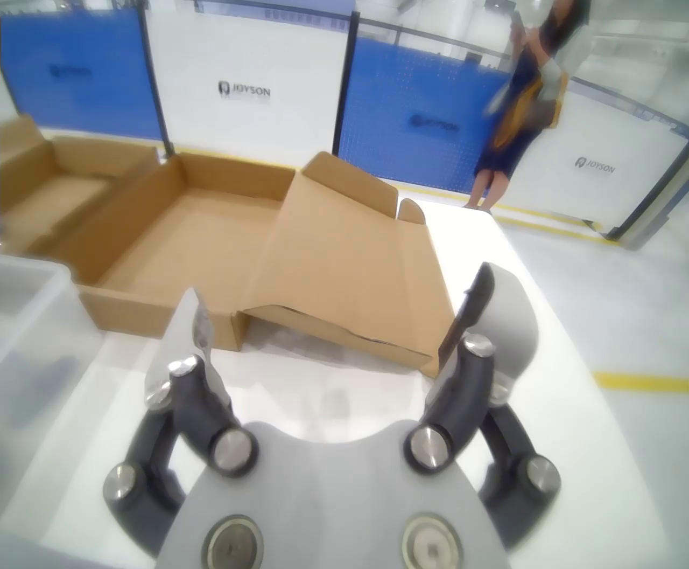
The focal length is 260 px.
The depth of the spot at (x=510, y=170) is 191.6 centimeters.
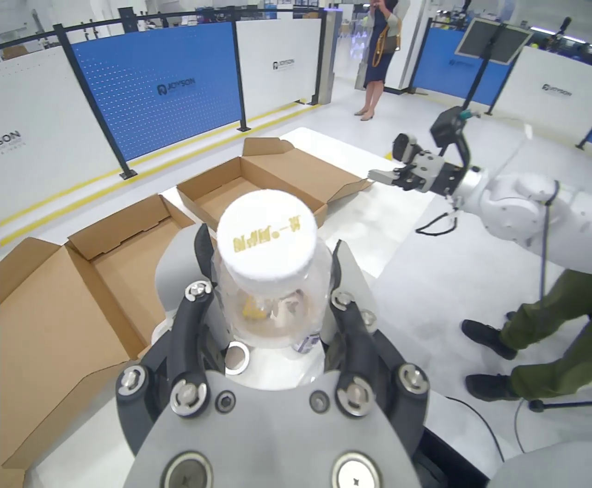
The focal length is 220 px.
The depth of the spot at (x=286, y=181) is 57.5 centimeters.
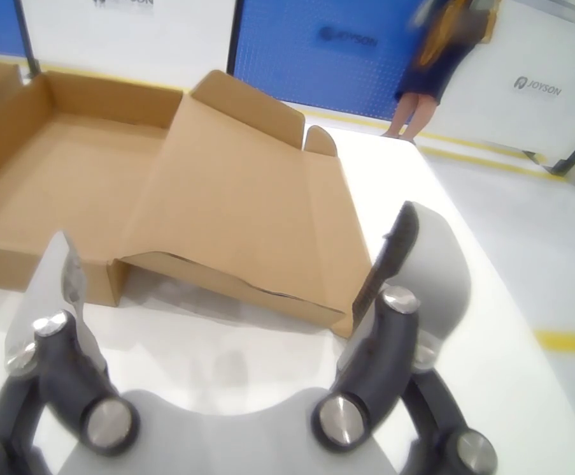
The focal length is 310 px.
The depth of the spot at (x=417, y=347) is 8.2 centimeters.
